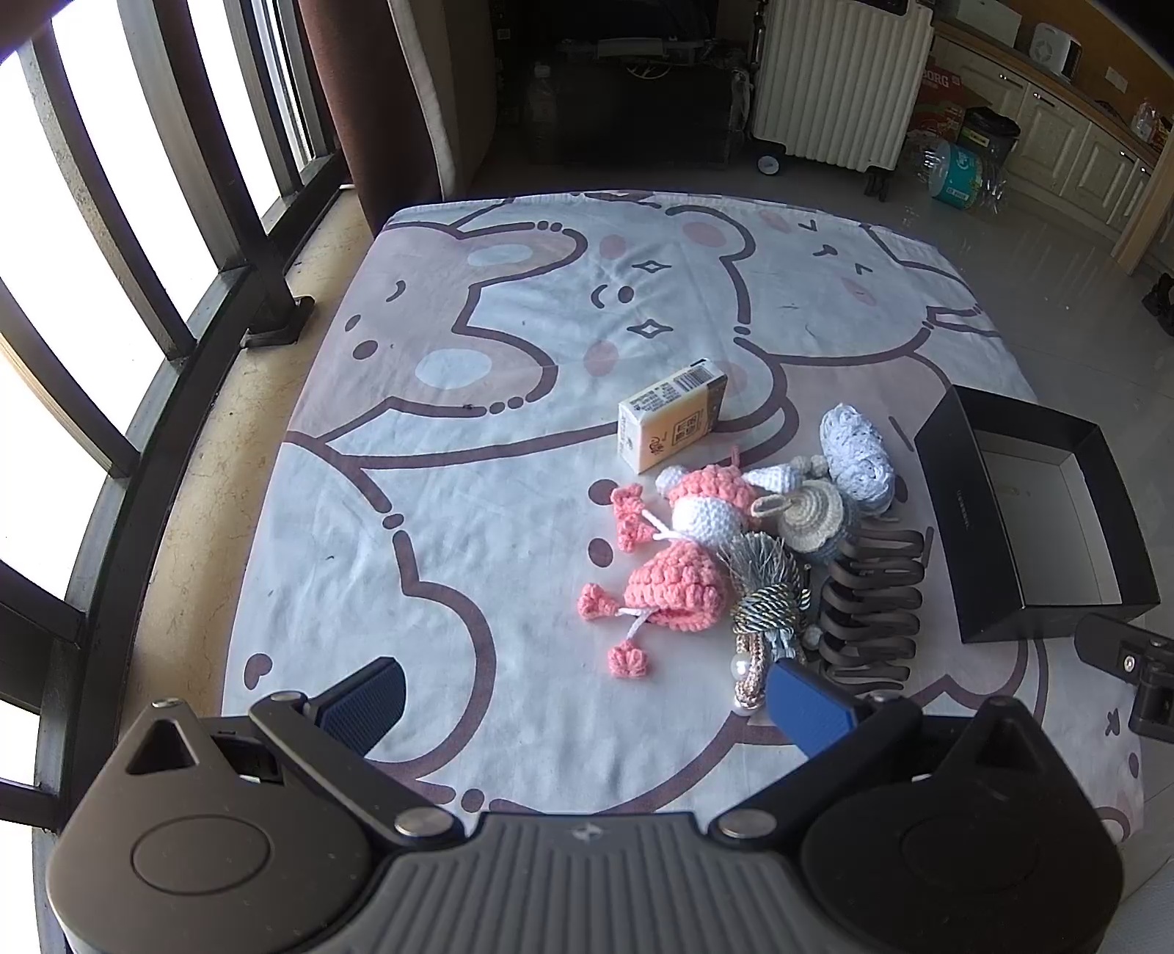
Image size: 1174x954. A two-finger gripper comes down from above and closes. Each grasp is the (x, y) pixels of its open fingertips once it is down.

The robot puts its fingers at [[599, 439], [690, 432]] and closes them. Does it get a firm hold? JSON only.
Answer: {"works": false, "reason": "finger_hits_object"}

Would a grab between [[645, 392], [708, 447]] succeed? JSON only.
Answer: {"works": true}

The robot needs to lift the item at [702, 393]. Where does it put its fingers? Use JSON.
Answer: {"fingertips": [[609, 434], [729, 407]]}

